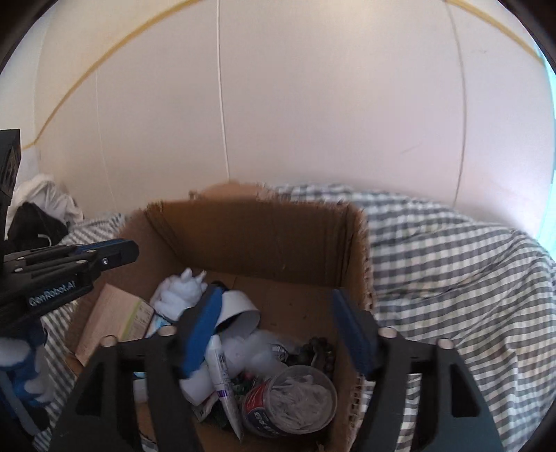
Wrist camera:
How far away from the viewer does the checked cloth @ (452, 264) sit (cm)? It's roughly 19.5 centimeters from the lens.
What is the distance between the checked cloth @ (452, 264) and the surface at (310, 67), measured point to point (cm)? Around 32.3 centimeters.
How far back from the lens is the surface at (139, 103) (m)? I'd estimate 0.313 meters.
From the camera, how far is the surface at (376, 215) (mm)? Roughly 244 millimeters from the viewpoint.
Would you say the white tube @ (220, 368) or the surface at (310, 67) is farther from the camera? The surface at (310, 67) is farther.
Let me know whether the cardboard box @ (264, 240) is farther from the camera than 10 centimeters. Yes
